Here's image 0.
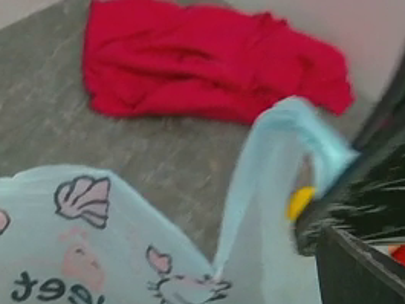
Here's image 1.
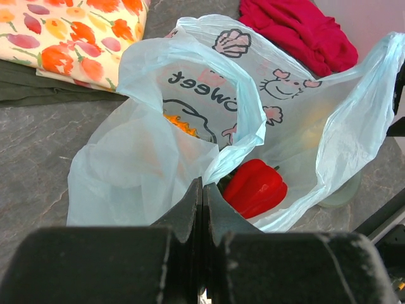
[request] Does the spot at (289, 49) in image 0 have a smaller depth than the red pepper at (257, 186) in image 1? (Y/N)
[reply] N
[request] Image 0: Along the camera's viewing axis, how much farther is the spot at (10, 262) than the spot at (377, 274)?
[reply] 10.8 inches
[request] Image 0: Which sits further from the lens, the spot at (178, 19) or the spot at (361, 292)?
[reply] the spot at (178, 19)
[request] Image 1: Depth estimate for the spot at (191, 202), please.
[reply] 4.1 inches
